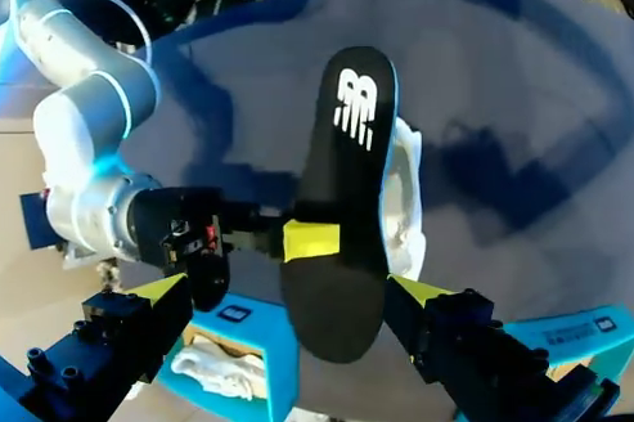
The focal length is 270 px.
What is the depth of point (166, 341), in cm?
7.9
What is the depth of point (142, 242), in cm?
21.3
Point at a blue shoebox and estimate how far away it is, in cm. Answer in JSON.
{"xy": [250, 323], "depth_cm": 44.3}
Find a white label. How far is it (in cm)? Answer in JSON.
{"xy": [356, 91], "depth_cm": 18.5}
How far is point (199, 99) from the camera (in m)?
0.569
